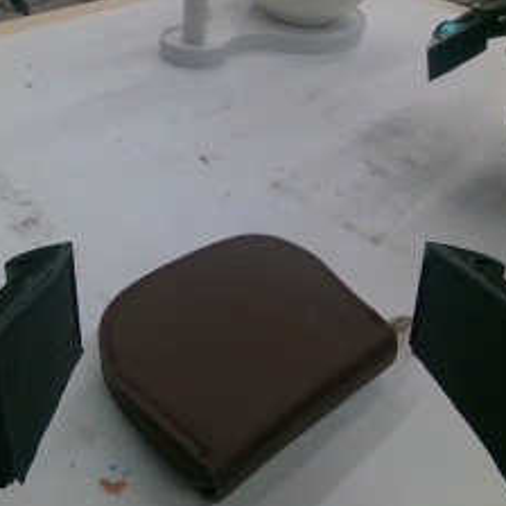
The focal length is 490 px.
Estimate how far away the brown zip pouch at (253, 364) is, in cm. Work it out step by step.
True span ≈ 8.5 cm
Edge pixels: (174, 263), (306, 430)
Apparent span = sqrt((306 - 174)^2 + (430 - 263)^2) = 213 px
Depth = focal length * true span / apparent span = 490 * 8.5 / 213 = 19.6 cm
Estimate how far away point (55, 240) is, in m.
0.255
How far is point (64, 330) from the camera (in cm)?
9.6
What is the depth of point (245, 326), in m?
0.191
